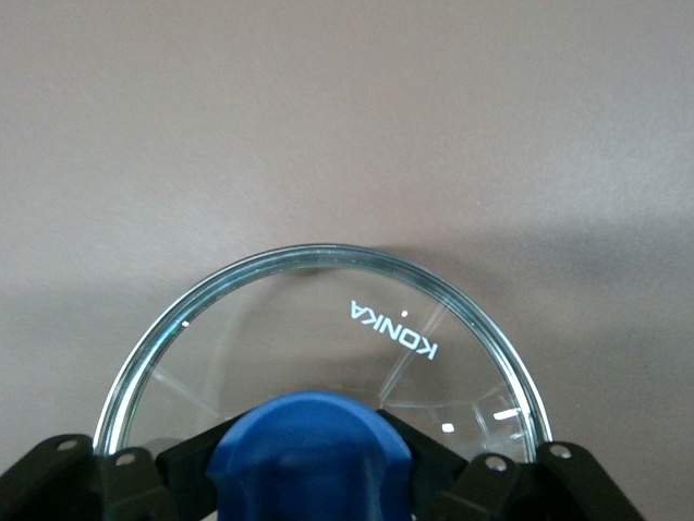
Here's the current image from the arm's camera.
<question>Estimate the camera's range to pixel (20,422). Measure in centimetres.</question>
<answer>about 24.0 centimetres</answer>
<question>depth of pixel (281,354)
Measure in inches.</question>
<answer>about 8.8 inches</answer>
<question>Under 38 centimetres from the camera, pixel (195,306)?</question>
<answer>yes</answer>
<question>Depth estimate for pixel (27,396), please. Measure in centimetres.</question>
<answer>about 24.0 centimetres</answer>
